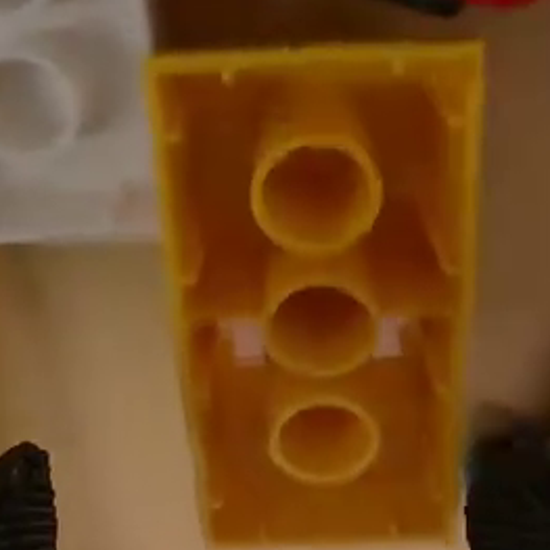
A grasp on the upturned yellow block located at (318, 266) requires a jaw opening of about 0.032 m.
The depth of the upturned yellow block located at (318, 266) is 0.089 m.
